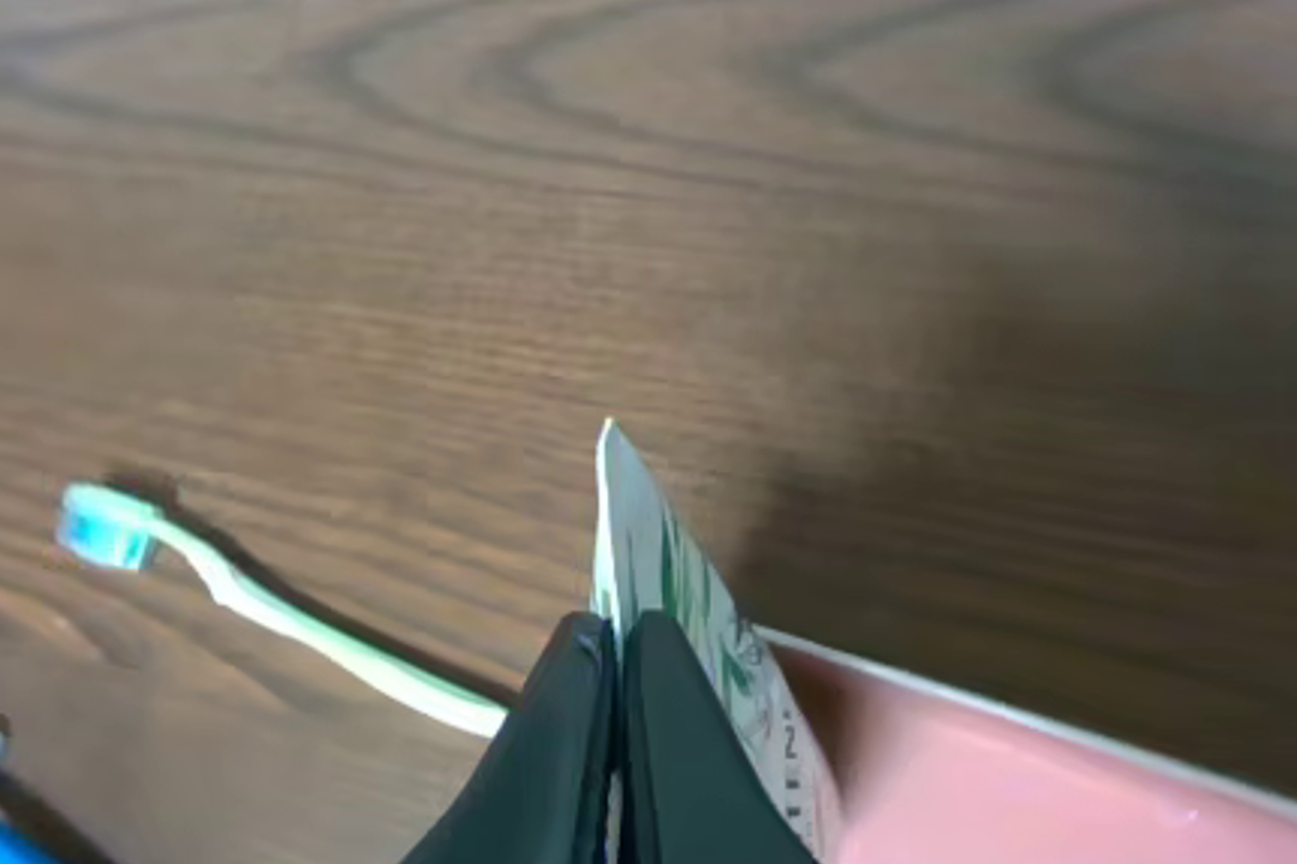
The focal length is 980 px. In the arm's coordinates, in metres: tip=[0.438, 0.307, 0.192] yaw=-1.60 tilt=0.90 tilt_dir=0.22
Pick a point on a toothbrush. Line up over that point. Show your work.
Toothbrush: pixel (115, 525)
Spot straight below the gripper: (822, 759)
Offset right in the image: about -0.234 m
Offset up in the image: about 0.073 m
Image right, in the arm's axes = (cos(yaw), sin(yaw)) = (cos(-1.60), sin(-1.60)) = (-0.029, -1.000)
Image up, in the arm's axes = (-sin(yaw), cos(yaw)) = (1.000, -0.029)
Move = offset right * image right + offset up * image up = -0.234 * (-0.029, -1.000) + 0.073 * (1.000, -0.029) = (0.080, 0.232) m
Goal = tip + move = (0.438, 0.307) + (0.080, 0.232) = (0.518, 0.539) m
Distance to move = sqrt(0.080^2 + 0.232^2) = 0.245 m
Lined up before moving (within 0.02 m)? 0.245 >= 0.02, so no
